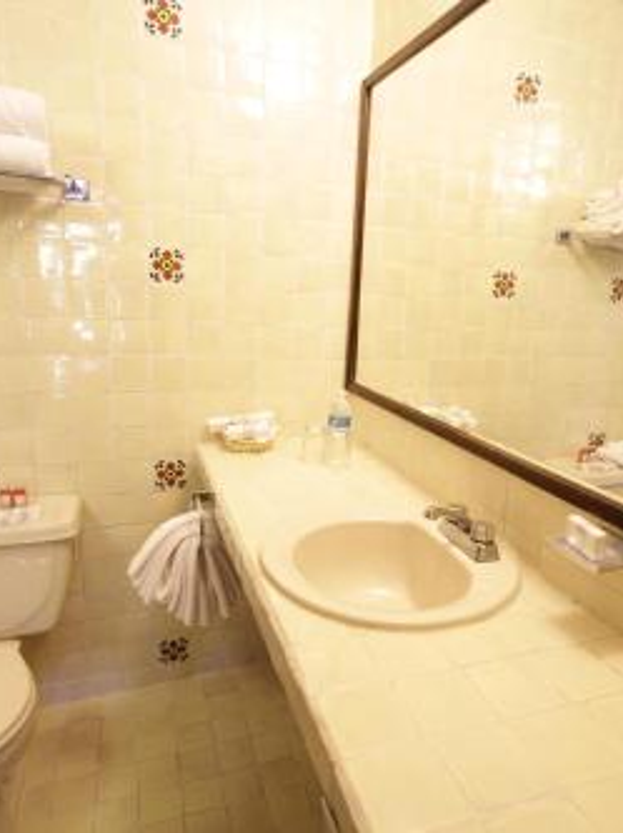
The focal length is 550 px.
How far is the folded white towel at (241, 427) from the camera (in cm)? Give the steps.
Endpoints: (205, 425), (276, 425)
Actual size ≈ 20.5 cm
Size in the image = 276 − 205 = 71 px
Distance from the camera = focal length × actual size / size in the image = 550 × 20.5 / 71 = 158.8 cm
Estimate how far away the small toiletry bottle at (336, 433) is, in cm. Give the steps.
Endpoints: (343, 391), (335, 466)
Actual size ≈ 20.5 cm
Size in the image = √((343 − 335)² + (466 − 391)²) = 75 px
Distance from the camera = focal length × actual size / size in the image = 550 × 20.5 / 75 = 150.3 cm
